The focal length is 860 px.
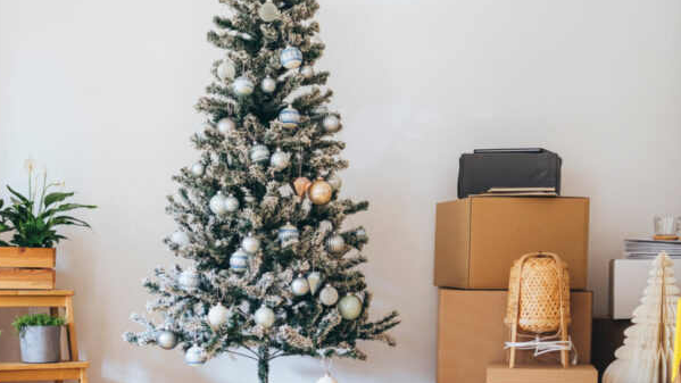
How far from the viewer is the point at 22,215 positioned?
10.4 ft

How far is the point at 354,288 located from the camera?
307 cm

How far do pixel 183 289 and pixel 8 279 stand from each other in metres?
0.66

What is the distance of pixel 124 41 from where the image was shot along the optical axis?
11.4 ft

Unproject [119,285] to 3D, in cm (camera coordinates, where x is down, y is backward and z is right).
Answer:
(38, -343, -89)

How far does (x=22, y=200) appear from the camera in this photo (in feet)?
10.6

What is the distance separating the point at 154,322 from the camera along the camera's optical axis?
135 inches

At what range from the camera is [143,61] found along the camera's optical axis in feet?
11.4

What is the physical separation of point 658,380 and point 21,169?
2506 mm

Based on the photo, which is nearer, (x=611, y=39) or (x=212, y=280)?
(x=212, y=280)

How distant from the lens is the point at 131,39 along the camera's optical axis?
347 centimetres

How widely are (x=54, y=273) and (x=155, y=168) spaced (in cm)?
60

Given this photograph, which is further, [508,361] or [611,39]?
[611,39]

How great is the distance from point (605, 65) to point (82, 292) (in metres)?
2.36

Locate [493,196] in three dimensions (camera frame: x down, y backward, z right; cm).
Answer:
(2, -314, 55)

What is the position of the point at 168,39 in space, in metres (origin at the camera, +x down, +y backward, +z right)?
(-0.63, -3.48, -0.71)

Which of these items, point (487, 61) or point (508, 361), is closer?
point (508, 361)

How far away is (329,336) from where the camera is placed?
306 cm

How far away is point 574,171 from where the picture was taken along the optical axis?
3.63m

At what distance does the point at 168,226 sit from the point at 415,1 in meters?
1.39

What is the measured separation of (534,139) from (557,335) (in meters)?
0.93
